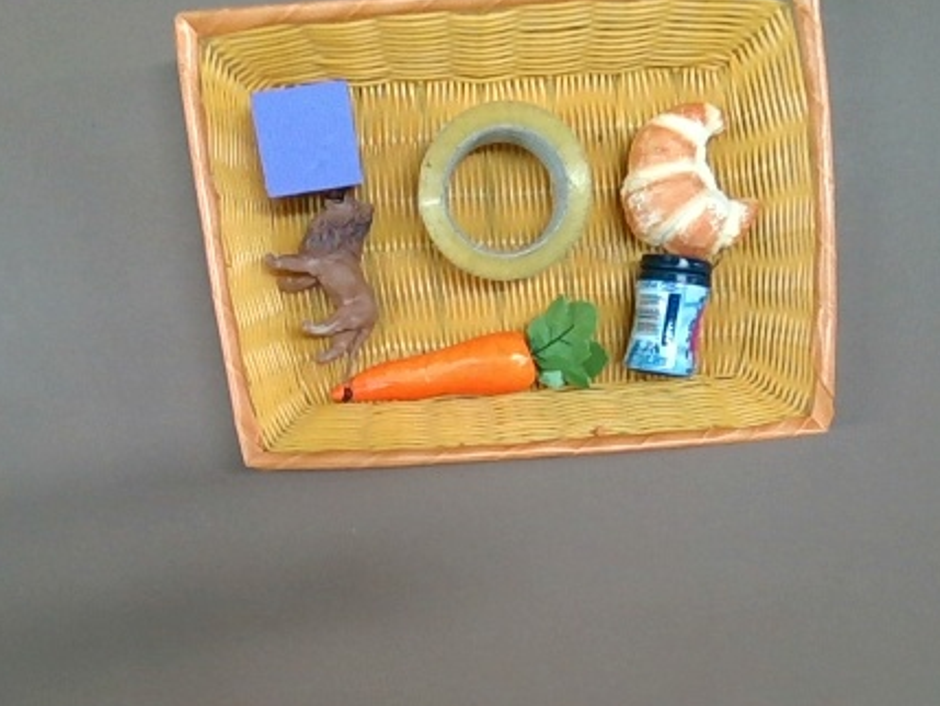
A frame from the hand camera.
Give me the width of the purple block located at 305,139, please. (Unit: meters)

0.060 m

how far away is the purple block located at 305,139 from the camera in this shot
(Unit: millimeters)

514 mm

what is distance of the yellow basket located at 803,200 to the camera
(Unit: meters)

0.543 m

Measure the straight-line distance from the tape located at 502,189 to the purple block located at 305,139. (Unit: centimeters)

14.3 cm

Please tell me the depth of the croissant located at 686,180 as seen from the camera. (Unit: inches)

21.3 in

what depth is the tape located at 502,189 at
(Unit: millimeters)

584 mm

